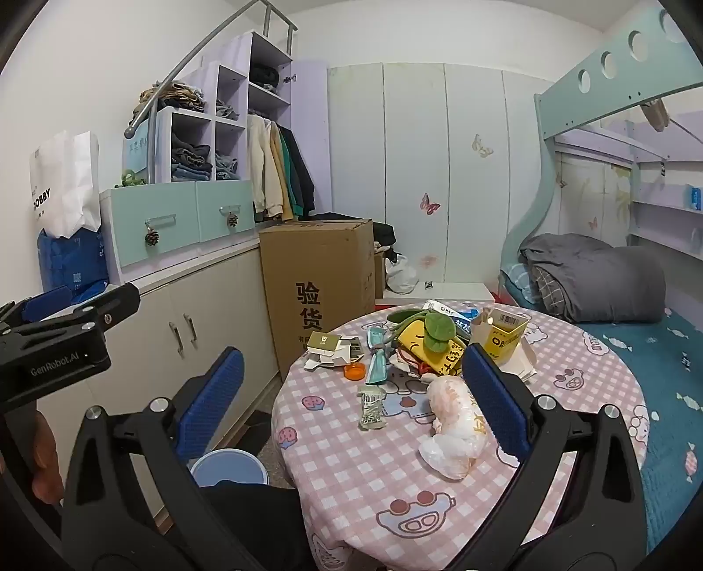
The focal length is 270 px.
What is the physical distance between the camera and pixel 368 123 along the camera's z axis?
4.972 ft

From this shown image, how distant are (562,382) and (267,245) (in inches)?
42.95

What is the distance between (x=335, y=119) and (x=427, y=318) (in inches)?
62.73

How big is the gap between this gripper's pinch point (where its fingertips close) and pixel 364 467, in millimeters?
175

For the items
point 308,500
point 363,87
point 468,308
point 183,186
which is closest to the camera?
point 308,500

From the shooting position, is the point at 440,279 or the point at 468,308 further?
the point at 440,279

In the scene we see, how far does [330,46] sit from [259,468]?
7.458 feet

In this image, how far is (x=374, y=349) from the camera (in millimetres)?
407

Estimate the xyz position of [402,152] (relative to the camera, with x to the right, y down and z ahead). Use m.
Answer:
(0.298, -0.719, 1.522)

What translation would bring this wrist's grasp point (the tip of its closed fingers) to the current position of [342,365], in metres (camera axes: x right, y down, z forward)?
(-0.018, 0.106, 0.258)

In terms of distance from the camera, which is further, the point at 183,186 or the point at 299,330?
the point at 299,330

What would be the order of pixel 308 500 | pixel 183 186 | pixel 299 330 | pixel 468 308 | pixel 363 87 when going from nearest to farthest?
1. pixel 308 500
2. pixel 468 308
3. pixel 183 186
4. pixel 299 330
5. pixel 363 87

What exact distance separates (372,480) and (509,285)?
5.033ft

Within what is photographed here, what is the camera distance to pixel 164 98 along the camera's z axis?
65.3 cm

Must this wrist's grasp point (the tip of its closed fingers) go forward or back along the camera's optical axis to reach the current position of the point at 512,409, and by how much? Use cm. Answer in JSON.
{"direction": "back", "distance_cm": 6.4}

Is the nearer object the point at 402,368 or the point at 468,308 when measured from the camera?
the point at 402,368

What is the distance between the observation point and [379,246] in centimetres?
146.2

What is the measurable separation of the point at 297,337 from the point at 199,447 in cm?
118.6

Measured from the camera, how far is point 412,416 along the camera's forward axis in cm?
27.7

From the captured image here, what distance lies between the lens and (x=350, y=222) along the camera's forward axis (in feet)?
3.785

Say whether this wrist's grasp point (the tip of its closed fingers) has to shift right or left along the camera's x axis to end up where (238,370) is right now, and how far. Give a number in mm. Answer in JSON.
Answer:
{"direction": "left", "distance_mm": 49}

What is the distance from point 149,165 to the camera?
673mm

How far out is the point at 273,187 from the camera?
1.223 m

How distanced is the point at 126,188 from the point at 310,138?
1.211 meters

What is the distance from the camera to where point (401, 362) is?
1.072ft

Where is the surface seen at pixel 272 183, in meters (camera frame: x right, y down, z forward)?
(-0.391, -0.416, 1.217)

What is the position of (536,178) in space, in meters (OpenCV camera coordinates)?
(1.143, -0.575, 1.345)
